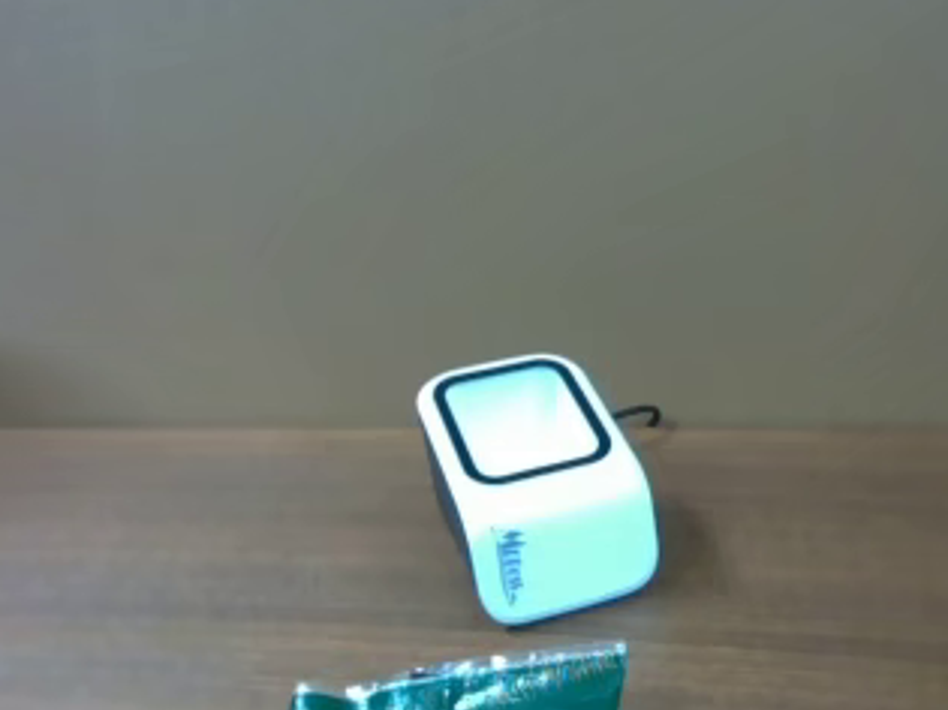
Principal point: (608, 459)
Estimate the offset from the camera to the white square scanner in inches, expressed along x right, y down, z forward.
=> (-1.3, 0.0, 17.9)
